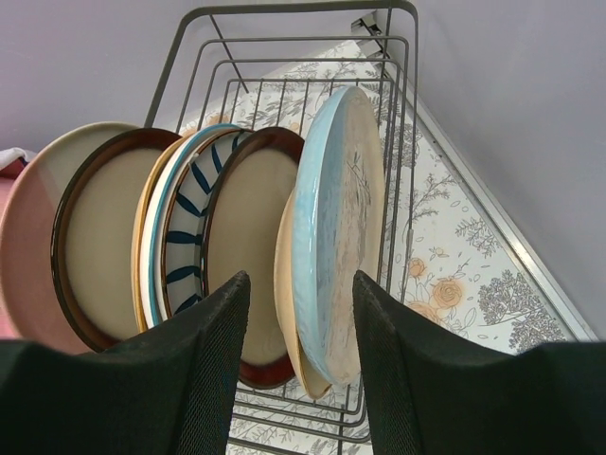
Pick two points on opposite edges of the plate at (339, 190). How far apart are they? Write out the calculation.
Real size ~ 17.0 cm
Opposite edges: (330, 382), (344, 88)
Apparent size = sqrt((344 - 330)**2 + (382 - 88)**2) = 294 px
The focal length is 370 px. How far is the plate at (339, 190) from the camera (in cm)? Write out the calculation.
Depth = focal length * real size / apparent size = 370 * 17.0 / 294 = 21.4 cm
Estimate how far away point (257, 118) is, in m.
0.48
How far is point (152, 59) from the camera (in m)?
0.43
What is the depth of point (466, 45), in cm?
34.9
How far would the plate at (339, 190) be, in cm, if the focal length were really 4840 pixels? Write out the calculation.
Depth = focal length * real size / apparent size = 4840 * 17.0 / 294 = 279.9 cm
